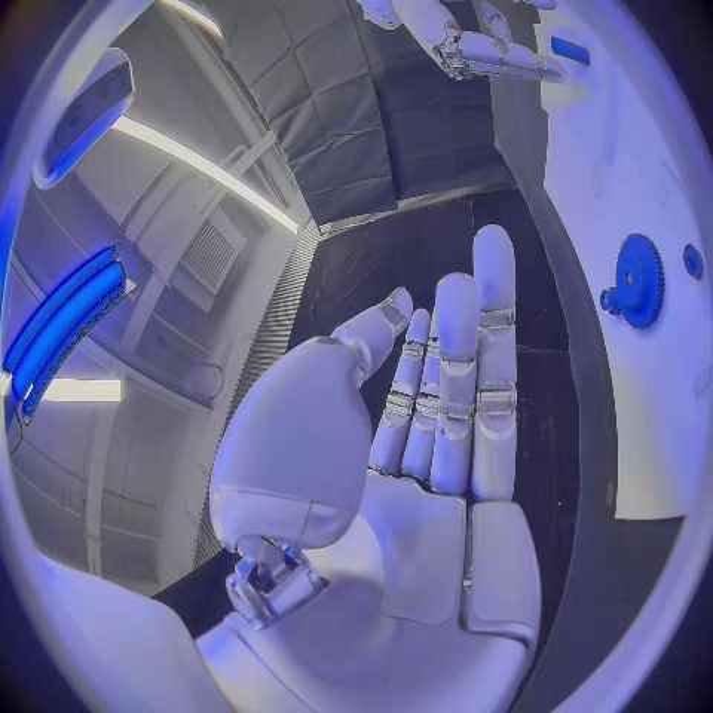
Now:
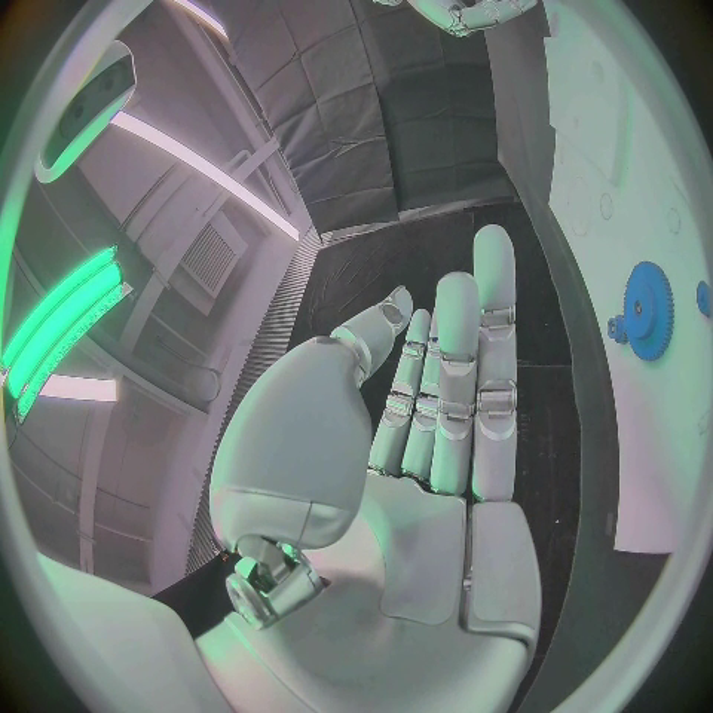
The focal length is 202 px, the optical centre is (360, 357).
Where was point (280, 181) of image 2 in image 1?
[277, 175]
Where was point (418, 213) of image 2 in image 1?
[417, 201]
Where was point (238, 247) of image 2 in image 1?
[237, 242]
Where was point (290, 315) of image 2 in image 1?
[291, 308]
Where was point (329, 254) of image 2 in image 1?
[328, 246]
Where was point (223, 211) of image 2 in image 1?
[221, 207]
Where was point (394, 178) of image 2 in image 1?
[392, 168]
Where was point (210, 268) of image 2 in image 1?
[209, 264]
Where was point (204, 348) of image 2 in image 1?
[206, 344]
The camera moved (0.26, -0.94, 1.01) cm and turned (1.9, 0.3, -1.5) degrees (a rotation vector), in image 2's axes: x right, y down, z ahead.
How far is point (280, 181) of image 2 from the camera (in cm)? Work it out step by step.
Match in image 1: (277, 175)
Lens distortion: too large to triangulate
Estimated depth ≈ 189.3 cm
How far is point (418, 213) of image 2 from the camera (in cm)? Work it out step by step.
Match in image 1: (417, 201)
Lens distortion: too large to triangulate
Estimated depth ≈ 106.4 cm
